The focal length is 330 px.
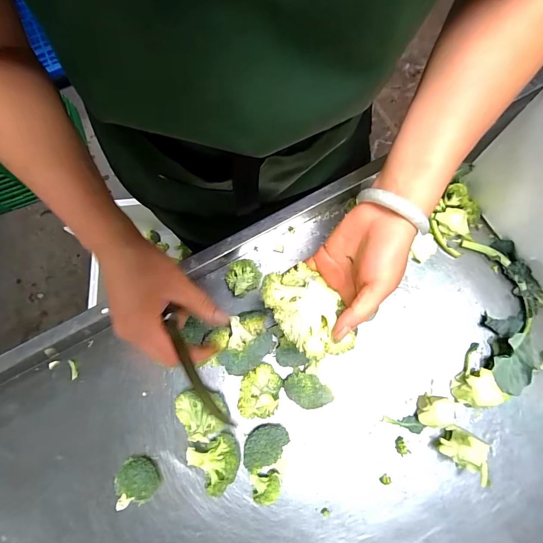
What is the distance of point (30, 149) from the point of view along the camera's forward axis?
0.28 metres

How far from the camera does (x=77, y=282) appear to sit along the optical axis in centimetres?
130.0

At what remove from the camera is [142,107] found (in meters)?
0.21

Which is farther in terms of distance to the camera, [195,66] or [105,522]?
[105,522]

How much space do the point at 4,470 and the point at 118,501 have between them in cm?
15.8

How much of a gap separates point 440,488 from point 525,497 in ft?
0.33

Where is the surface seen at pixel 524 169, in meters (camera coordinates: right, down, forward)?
(0.303, -0.122, 0.396)

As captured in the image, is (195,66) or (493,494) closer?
(195,66)

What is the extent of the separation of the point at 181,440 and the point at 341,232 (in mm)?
330

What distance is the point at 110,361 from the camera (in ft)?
1.48

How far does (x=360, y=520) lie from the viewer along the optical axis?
1.300ft

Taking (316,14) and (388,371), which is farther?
(388,371)

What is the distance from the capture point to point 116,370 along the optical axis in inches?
17.65

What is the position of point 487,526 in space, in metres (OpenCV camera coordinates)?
(0.254, 0.300, 0.390)

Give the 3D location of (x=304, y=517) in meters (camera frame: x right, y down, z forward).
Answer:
(0.040, 0.295, 0.397)

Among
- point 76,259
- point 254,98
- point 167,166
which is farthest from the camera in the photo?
point 76,259

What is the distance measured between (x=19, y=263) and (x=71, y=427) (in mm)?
1160

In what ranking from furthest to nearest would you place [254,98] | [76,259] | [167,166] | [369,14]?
[76,259]
[167,166]
[254,98]
[369,14]

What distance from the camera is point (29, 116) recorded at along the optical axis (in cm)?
28.3

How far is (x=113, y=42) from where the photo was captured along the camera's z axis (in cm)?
17.9

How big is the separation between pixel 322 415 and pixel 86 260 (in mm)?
1235

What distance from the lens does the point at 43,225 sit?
132.2 centimetres

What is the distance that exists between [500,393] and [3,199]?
1.66 meters
